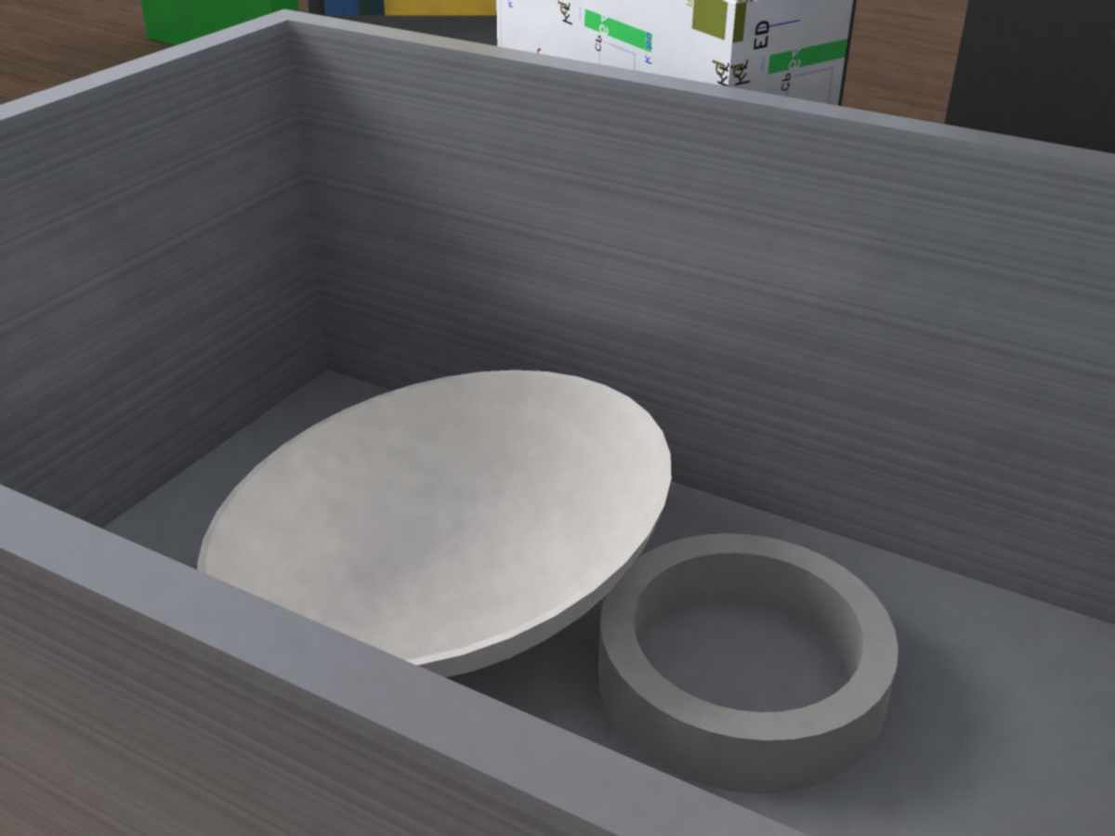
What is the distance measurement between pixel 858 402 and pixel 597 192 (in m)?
0.126

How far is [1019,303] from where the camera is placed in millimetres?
391

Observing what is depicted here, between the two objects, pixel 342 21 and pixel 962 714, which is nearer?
pixel 962 714

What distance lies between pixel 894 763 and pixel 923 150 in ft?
0.646

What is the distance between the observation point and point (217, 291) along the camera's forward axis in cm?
49.2

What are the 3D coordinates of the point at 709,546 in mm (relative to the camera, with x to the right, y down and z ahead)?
(55, 47, 428)

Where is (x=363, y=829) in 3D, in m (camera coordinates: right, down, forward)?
(-0.031, 0.065, 0.187)

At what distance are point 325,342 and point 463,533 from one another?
6.26 inches

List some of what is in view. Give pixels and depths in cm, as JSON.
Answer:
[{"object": "bowl", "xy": [450, 515], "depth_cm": 46.5}]

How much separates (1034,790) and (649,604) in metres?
0.136

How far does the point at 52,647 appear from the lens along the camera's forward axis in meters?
0.211

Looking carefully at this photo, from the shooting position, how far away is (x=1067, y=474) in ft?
1.351

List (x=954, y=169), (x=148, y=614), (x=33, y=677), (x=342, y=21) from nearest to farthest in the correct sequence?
(x=148, y=614)
(x=33, y=677)
(x=954, y=169)
(x=342, y=21)

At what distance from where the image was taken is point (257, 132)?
19.18 inches

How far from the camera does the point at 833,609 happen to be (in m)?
0.414

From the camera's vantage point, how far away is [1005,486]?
42.6 cm

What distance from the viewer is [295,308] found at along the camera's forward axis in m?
0.541

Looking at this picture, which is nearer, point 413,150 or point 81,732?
point 81,732
